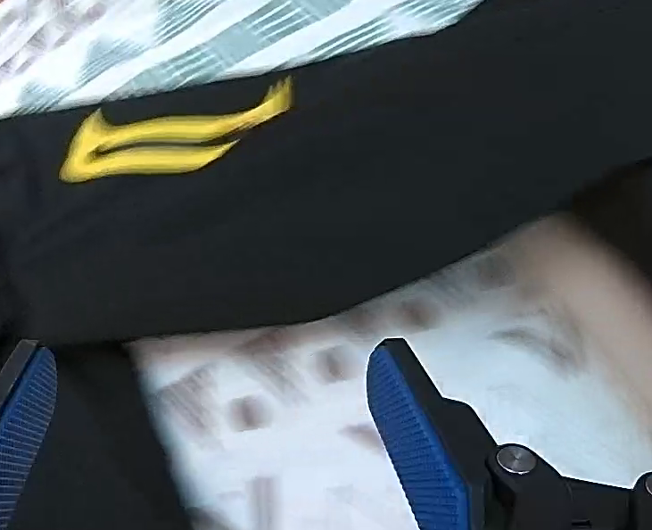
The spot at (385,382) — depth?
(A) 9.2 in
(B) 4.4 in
(B) 4.4 in
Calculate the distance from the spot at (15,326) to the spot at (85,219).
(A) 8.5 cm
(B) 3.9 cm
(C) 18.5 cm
(A) 8.5 cm
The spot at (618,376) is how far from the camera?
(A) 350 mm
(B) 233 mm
(B) 233 mm
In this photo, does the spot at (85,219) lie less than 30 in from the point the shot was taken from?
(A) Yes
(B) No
(A) Yes
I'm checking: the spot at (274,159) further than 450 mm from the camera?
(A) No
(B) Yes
(A) No
